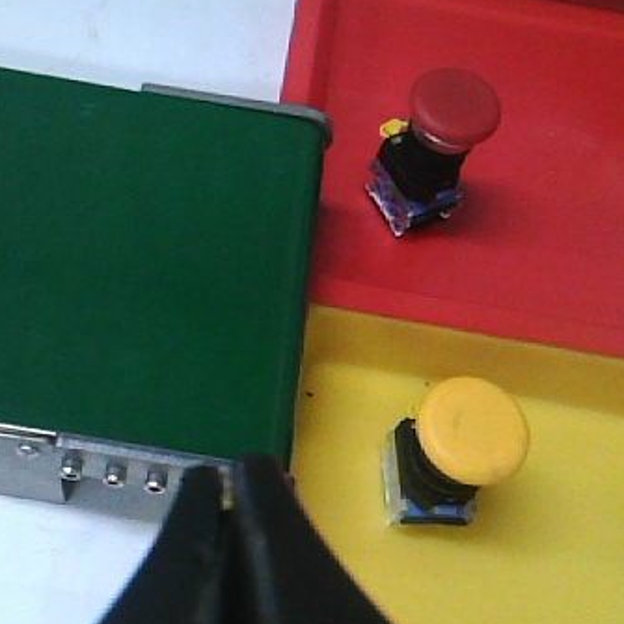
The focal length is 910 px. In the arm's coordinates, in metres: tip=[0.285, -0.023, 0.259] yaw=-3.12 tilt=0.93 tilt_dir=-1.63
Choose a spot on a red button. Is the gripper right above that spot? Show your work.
Red button: at (455, 101)
Where the gripper would land: below the picture
Gap right in the picture ≈ 0.106 m
Gap up in the picture ≈ 0.227 m
Picture right, in the arm's axes = (cos(yaw), sin(yaw)) = (cos(-3.12), sin(-3.12)) = (-1.000, -0.022)
Picture up, in the arm's axes = (-sin(yaw), cos(yaw)) = (0.022, -1.000)
Move = gap right * picture right + gap up * picture up = 0.106 * (-1.000, -0.022) + 0.227 * (0.022, -1.000) = (-0.101, -0.229) m
New position = tip + move = (0.285, -0.023) + (-0.101, -0.229) = (0.184, -0.252) m
Distance to move = sqrt((-0.101)^2 + (-0.229)^2) = 0.250 m
Lined up (within 0.02 m)? 0.250 >= 0.02, so no
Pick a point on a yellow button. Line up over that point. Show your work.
Yellow button: at (472, 427)
Where the gripper would land: below the picture
Gap right in the picture ≈ 0.096 m
Gap up in the picture ≈ 0.091 m
Picture right, in the arm's axes = (cos(yaw), sin(yaw)) = (cos(-3.12), sin(-3.12)) = (-1.000, -0.022)
Picture up, in the arm's axes = (-sin(yaw), cos(yaw)) = (0.022, -1.000)
Move = gap right * picture right + gap up * picture up = 0.096 * (-1.000, -0.022) + 0.091 * (0.022, -1.000) = (-0.094, -0.093) m
New position = tip + move = (0.285, -0.023) + (-0.094, -0.093) = (0.191, -0.116) m
Distance to move = sqrt((-0.094)^2 + (-0.093)^2) = 0.132 m
Lined up to begin with (within 0.02 m)? 0.132 >= 0.02, so no
